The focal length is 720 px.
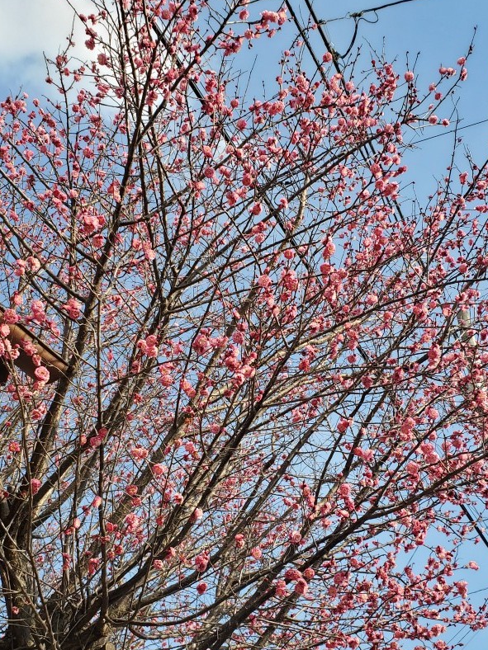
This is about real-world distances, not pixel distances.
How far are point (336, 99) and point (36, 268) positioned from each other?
10.0ft

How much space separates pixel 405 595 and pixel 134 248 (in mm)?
3849

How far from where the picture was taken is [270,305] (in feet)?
16.7

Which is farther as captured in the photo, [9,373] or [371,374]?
[371,374]

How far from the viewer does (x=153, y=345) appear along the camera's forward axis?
15.1 feet

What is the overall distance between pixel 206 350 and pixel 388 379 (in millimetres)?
1533

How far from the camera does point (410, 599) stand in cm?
631

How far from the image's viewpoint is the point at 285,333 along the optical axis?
5376 millimetres

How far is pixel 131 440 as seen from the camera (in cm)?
545

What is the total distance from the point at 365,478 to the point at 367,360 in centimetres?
98

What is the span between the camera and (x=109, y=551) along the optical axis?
192 inches

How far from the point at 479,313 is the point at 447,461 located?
1.92 metres

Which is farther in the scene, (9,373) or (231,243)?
(231,243)

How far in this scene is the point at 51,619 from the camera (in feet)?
17.1

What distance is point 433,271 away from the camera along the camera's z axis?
6.32m

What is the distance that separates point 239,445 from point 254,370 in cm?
51

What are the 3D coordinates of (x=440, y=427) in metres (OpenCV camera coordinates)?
(1.45, 0.76, 5.30)

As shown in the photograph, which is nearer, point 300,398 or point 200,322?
point 200,322

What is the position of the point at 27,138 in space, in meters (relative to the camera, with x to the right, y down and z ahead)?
(-2.01, -1.73, 6.76)

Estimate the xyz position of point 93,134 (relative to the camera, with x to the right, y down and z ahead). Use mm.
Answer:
(-1387, -1754, 6708)

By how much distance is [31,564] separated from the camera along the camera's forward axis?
14.7ft
